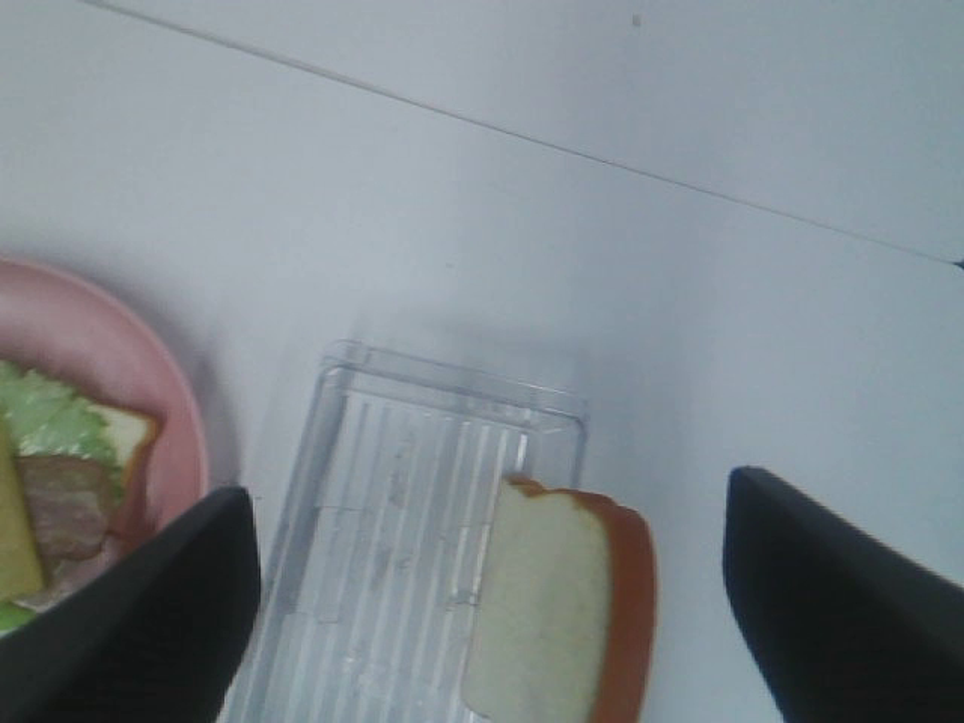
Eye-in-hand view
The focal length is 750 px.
Answer left or right: which side of the white bread slice at 567,595 is the hand on in the photo?
left
Answer right or left: which side of the pink plate at 65,327 is the gripper on in the image?
right
To get the white bread slice at 567,595 to the pink plate at 65,327, which way does it have to go in the frame: down or up?
up
